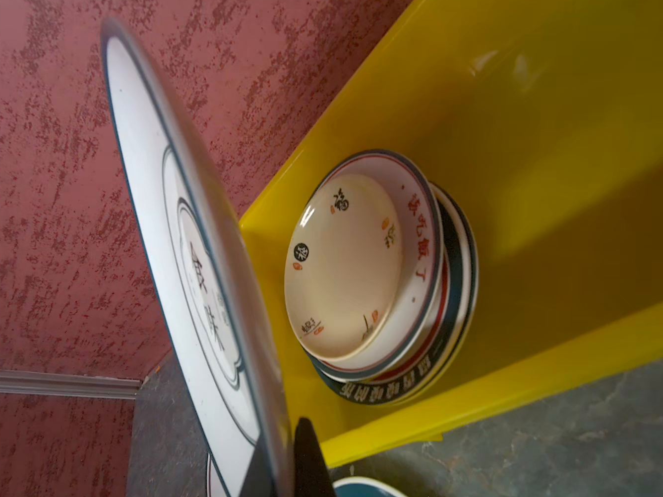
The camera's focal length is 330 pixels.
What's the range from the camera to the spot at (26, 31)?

about 245 mm

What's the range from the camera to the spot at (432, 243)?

about 230 mm

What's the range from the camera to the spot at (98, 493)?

about 661 mm

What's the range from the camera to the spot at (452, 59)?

about 281 mm

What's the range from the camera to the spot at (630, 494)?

about 190 mm

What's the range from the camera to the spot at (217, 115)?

about 352 mm

